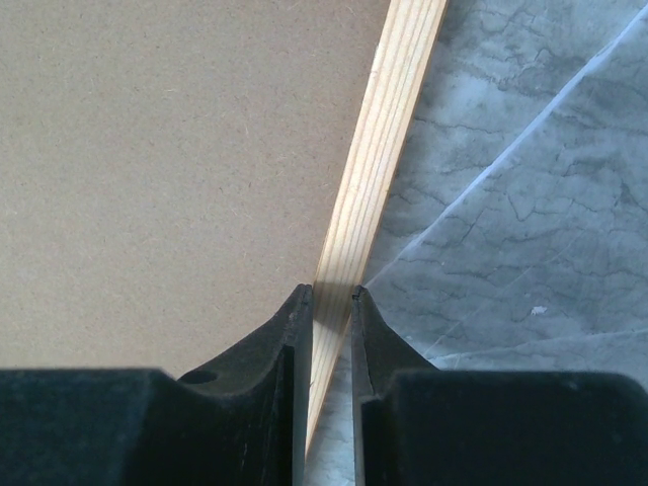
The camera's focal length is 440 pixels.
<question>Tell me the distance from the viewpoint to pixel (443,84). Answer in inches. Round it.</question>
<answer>It's about 5 inches away.</answer>
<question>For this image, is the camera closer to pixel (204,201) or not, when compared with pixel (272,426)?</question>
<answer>no</answer>
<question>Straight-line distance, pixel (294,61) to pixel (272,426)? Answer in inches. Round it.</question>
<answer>Roughly 4 inches in a straight line.</answer>
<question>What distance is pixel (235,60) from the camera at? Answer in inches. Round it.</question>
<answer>6 inches from the camera.</answer>
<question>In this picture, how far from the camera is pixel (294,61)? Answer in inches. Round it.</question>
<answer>Pixel (294,61) sits about 5 inches away.</answer>
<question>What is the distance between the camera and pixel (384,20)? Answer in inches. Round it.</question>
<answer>Estimated at 5 inches.</answer>
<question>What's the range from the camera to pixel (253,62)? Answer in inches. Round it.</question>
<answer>Looks like 6 inches.</answer>
